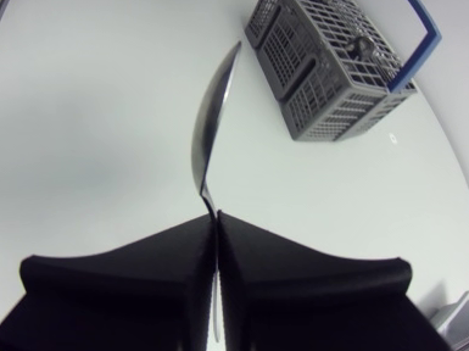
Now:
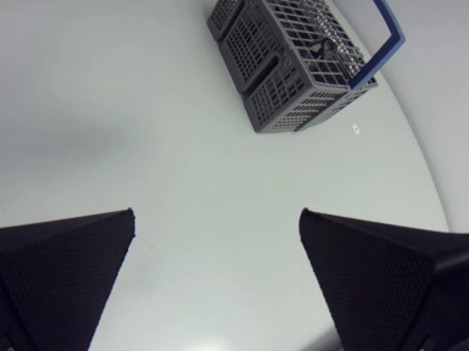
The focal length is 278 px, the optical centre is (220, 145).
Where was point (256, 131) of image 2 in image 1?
[294, 139]
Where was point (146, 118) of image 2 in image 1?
[180, 122]
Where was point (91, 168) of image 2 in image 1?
[121, 169]
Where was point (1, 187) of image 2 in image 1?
[25, 182]
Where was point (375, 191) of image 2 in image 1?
[415, 205]
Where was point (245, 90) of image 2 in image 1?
[283, 97]
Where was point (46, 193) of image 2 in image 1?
[71, 191]
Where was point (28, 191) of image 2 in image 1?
[52, 188]
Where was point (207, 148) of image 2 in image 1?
[243, 154]
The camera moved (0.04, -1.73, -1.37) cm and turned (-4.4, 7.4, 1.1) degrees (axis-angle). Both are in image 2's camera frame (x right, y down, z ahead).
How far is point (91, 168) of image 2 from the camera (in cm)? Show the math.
Same point in image 1: (121, 169)
Lens distortion: too large to triangulate
Depth: about 25.6 cm
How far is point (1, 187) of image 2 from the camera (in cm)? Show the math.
Same point in image 1: (25, 182)
Lens distortion: too large to triangulate
Depth: about 20.7 cm
